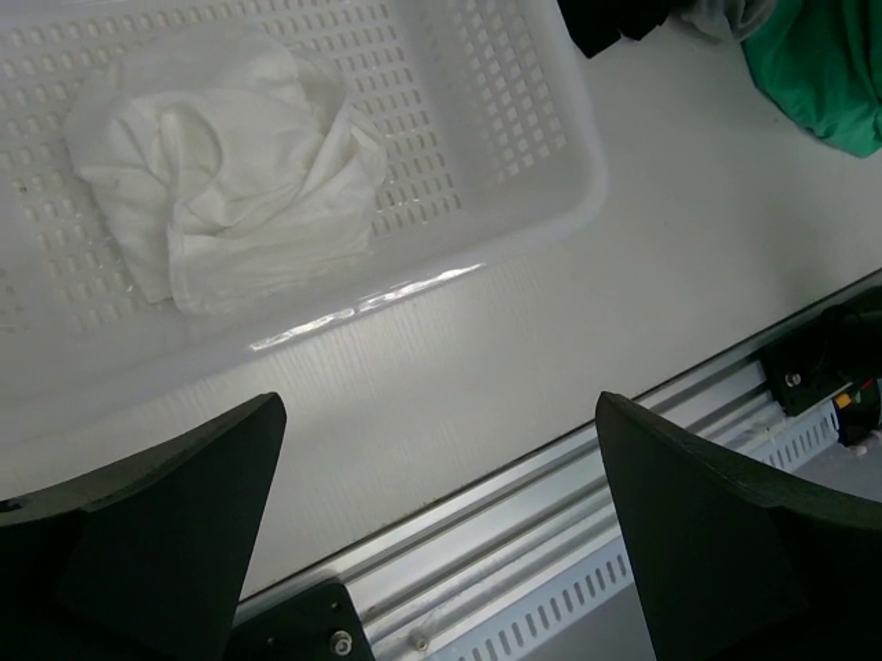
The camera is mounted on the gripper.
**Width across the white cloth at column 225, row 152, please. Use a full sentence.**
The white cloth at column 225, row 152 is approximately 14.8 cm in width.

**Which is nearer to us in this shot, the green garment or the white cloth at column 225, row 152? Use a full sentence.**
The green garment and the white cloth at column 225, row 152 differ in depth, and the closer of them is the white cloth.

